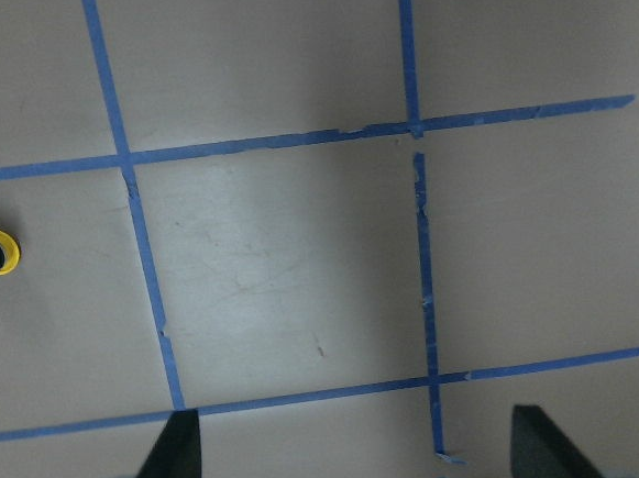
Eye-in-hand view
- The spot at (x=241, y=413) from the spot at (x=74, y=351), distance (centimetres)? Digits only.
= 16.3
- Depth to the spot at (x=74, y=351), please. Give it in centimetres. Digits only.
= 45.8
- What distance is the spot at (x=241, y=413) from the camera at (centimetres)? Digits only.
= 48.7
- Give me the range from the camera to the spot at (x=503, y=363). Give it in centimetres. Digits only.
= 49.0
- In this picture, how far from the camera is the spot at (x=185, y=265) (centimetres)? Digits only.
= 44.4
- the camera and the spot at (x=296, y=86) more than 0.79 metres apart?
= No
